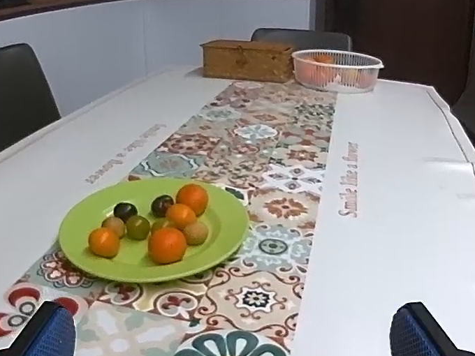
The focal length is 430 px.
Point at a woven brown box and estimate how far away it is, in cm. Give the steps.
Pixel: (267, 61)
Endpoints: (203, 57), (292, 63)
Span in the image = sqrt((292 - 203)**2 + (63 - 57)**2) = 89 px
True span ~ 25.7 cm
Distance from the camera = focal length * true span / span in the image = 430 * 25.7 / 89 = 124.2 cm
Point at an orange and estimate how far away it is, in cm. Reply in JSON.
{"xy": [165, 244], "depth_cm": 42.7}
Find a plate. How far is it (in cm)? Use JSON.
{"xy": [228, 219], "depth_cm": 50.3}
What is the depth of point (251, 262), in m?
0.453
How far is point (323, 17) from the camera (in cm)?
220.1
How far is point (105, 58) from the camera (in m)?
1.859
